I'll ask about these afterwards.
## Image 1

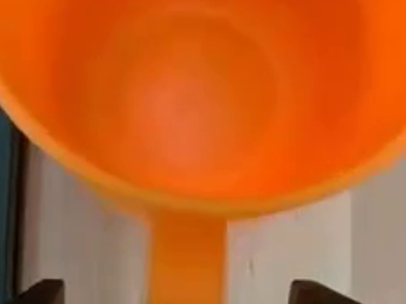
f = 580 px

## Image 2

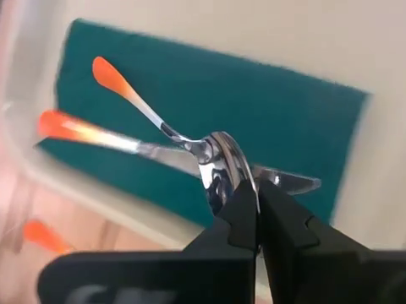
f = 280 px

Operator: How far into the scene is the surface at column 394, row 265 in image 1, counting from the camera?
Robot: approx. 169 mm
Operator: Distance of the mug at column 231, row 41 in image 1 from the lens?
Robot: approx. 175 mm
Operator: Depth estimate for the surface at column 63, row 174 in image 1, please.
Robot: approx. 165 mm
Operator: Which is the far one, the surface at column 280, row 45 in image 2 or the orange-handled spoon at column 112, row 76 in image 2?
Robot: the orange-handled spoon at column 112, row 76 in image 2
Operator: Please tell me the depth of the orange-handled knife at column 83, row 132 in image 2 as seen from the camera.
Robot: approx. 228 mm
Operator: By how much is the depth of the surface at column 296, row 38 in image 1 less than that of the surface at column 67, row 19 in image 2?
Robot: 67 mm
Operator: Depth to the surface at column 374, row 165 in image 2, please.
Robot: approx. 167 mm
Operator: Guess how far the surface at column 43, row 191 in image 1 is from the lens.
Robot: approx. 164 mm
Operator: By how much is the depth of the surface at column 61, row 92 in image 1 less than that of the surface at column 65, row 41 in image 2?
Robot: 97 mm
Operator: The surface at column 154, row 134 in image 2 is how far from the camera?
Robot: approx. 209 mm
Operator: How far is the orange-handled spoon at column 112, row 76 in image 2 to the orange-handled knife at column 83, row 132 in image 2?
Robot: approx. 50 mm
